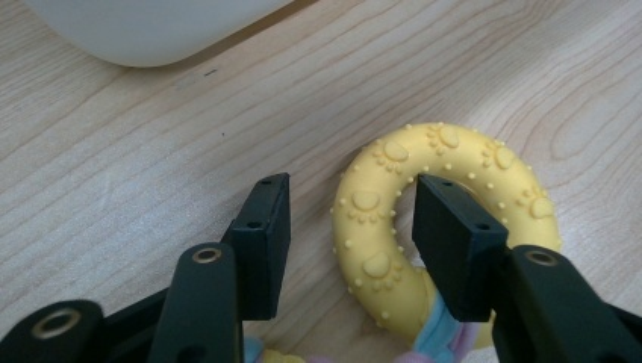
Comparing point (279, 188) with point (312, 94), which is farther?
point (312, 94)

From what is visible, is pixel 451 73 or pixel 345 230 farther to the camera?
pixel 451 73

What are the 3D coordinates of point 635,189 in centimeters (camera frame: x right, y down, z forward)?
(11.9, 0.3, 12.3)

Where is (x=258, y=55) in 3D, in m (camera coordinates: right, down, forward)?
(-0.025, -0.050, 0.130)

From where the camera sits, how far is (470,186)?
10.5 cm

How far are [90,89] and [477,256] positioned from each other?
0.138 m

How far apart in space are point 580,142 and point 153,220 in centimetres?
16.1

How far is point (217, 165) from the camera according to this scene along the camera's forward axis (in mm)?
115

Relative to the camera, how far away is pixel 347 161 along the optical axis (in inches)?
4.69

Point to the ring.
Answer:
(379,227)

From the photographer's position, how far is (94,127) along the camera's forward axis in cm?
11.6

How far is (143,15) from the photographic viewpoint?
0.096 metres

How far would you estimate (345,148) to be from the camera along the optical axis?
120 millimetres

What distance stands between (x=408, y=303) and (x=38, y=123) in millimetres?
137

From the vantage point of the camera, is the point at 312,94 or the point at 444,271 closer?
the point at 444,271

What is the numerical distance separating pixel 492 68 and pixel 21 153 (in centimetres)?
17.9

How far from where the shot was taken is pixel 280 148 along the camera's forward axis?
11.9 centimetres

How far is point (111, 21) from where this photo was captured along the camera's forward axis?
3.70 inches
